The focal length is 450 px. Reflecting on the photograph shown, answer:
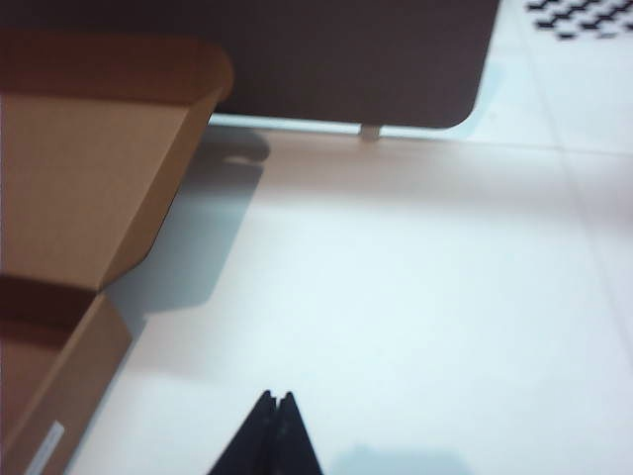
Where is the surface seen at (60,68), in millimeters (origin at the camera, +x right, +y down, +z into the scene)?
(-235, -150, 406)

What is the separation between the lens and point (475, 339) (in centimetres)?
33.0

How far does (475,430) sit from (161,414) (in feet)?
0.664

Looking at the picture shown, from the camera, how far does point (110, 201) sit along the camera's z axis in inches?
13.25

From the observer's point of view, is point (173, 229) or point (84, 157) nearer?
point (84, 157)

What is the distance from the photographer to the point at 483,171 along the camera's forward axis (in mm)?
459

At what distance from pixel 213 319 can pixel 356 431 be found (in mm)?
135

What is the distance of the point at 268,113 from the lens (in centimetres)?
47.8

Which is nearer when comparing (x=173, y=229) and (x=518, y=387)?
(x=518, y=387)

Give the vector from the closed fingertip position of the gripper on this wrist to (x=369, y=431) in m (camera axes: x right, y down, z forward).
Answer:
(0.039, 0.087, 0.191)

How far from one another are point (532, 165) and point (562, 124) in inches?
3.64

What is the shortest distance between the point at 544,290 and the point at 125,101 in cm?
39.0

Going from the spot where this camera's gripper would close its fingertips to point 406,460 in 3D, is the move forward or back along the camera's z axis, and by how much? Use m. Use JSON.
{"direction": "forward", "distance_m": 0.179}

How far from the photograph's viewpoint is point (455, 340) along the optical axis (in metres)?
0.329

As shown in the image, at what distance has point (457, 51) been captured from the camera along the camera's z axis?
1.312 ft

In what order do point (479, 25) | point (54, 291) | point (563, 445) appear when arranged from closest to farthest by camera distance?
point (563, 445)
point (54, 291)
point (479, 25)

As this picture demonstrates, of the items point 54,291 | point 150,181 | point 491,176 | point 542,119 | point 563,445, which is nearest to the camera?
point 563,445

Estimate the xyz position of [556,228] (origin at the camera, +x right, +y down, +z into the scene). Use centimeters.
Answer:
(20.9, -0.7, 40.4)

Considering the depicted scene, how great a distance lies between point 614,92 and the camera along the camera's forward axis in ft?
1.822

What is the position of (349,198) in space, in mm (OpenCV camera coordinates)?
(27, -37, 435)

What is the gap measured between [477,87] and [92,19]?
0.369 metres

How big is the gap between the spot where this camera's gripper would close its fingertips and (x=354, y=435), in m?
0.211

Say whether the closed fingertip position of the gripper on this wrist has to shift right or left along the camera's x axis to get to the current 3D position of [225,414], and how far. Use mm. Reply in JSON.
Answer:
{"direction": "left", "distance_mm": 55}

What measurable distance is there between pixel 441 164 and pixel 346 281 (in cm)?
18.2

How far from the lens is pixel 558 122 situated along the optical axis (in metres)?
0.515

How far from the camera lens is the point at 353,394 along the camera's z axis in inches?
11.95

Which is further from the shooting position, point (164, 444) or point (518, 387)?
point (518, 387)
